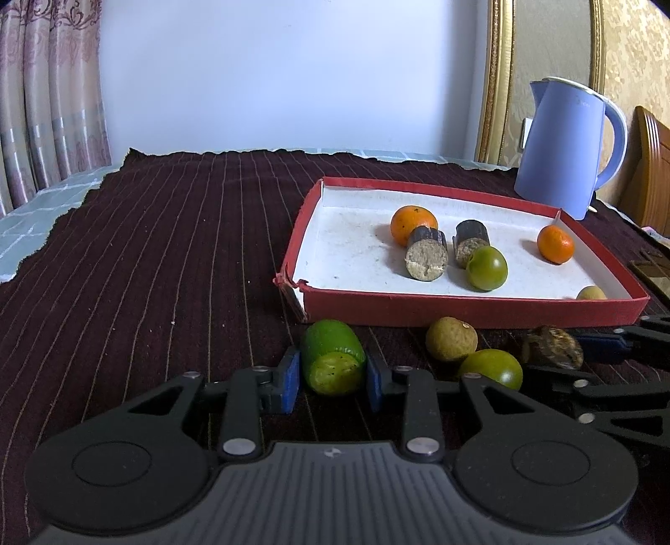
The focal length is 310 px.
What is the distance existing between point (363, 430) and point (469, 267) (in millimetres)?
151

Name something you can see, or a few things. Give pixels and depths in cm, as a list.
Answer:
- cucumber stub (334, 362): 13.4 cm
- red tray (473, 309): 17.5 cm

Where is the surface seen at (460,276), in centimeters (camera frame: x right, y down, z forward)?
(10.7, -0.2, 24.5)

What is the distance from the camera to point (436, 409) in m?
0.075

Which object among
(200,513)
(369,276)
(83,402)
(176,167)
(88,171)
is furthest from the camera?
(88,171)

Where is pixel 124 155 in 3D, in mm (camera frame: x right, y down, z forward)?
(-738, -441, 871)

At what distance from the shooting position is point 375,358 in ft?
0.429

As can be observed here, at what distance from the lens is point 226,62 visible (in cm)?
71.6

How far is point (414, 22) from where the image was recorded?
0.623 m

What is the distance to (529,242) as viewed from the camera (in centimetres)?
30.5

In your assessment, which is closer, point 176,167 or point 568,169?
point 568,169

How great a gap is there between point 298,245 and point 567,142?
46.9 centimetres

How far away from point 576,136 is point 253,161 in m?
0.551

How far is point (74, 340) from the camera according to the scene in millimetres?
160

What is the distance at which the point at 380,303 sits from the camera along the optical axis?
171mm

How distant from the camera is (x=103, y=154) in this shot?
0.850m

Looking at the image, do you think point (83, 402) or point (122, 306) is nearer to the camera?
point (83, 402)

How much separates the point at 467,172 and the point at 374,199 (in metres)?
0.308
